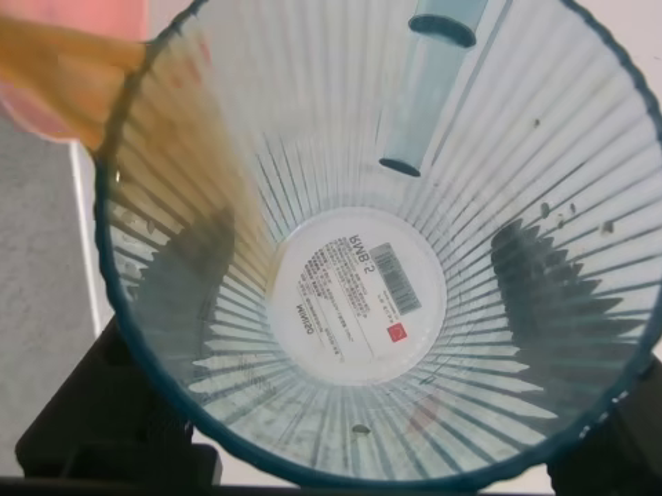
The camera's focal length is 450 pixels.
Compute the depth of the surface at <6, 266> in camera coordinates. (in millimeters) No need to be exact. about 329 millimeters
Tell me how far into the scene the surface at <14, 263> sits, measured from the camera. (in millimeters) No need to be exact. about 337 millimeters
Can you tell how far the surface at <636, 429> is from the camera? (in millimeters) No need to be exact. about 72 millimeters
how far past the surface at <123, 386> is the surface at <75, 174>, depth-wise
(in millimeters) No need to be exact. about 312 millimeters
